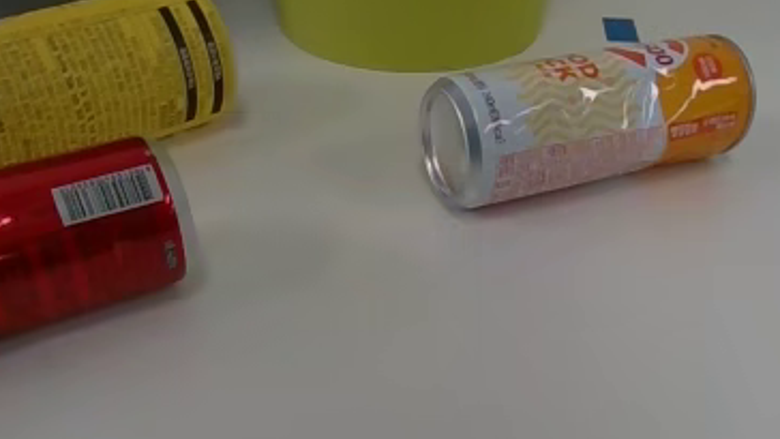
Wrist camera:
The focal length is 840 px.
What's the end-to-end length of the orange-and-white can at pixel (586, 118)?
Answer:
approx. 5.5 inches
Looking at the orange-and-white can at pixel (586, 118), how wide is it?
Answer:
approx. 2.0 inches
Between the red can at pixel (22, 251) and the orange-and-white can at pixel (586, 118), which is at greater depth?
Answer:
the orange-and-white can
